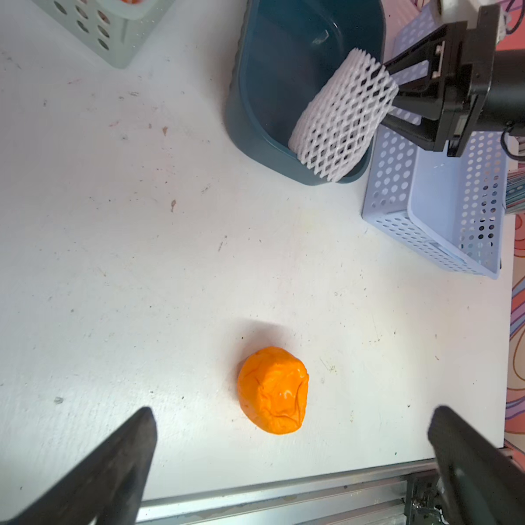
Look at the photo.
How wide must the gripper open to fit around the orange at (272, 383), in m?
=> 0.066 m
